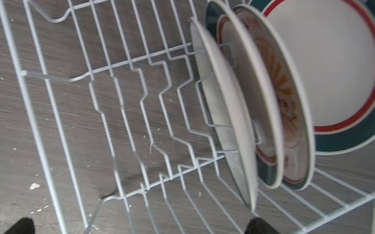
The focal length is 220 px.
Could you estimate how far the largest plate at (328,64) is from the camera? A rough figure will do.

22 cm.

Quick one: depth of point (96,43)? A rough figure will do.

27 cm.

depth from camera for point (116,92)
A rough figure will do.

28 cm.

Work out how far point (76,135) is from the camera's viewpoint. A rough figure will do.

26 cm.

Where along the depth axis is point (142,58), counting from the camera? A rough figure will do.

28 cm.

Which of these is closer to the viewer: point (15,143) or point (254,22)?

Point (254,22).

Is it more than 56 cm from the camera to point (227,167)? (yes/no)

No.

